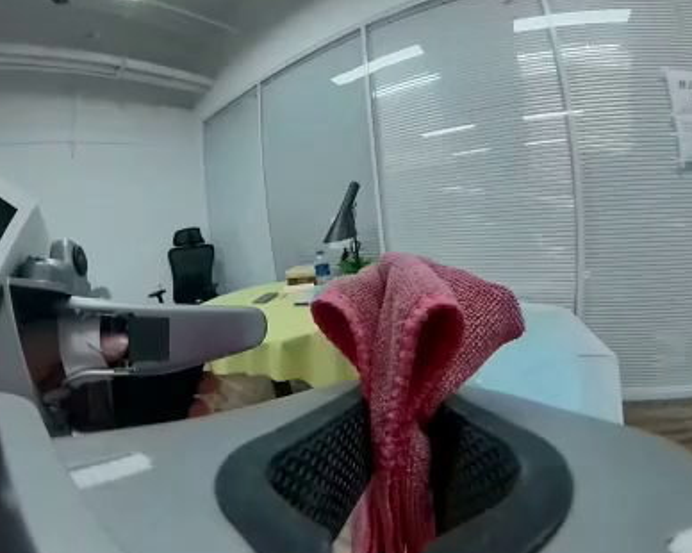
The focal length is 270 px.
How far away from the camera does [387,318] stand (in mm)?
96

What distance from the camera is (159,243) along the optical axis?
2.97m

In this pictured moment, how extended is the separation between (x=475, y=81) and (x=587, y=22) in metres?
0.77

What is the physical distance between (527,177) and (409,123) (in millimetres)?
785

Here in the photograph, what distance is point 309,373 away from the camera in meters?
0.96

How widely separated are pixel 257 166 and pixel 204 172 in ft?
3.92

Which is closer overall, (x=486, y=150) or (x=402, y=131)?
(x=486, y=150)

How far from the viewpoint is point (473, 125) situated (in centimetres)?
124.4

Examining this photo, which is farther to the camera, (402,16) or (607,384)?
(402,16)

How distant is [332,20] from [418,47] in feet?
2.84

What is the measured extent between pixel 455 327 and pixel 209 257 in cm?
328.3

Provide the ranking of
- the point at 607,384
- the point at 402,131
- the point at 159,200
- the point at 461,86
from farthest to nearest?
the point at 159,200, the point at 402,131, the point at 461,86, the point at 607,384

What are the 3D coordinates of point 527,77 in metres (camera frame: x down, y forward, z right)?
(-1.065, 0.995, 0.940)

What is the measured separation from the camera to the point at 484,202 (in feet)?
4.36

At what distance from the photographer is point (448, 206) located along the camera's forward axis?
145.6cm

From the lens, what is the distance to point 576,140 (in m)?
0.95

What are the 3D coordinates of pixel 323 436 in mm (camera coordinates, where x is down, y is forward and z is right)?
(46, 75, -8)

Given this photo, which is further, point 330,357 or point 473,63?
point 473,63

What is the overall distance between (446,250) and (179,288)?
9.329ft

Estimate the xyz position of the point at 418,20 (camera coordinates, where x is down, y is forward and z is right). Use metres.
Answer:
(-1.648, 1.239, 0.395)

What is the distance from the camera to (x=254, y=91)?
2266 mm

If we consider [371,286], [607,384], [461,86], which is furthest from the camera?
[461,86]

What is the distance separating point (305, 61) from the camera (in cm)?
182.3
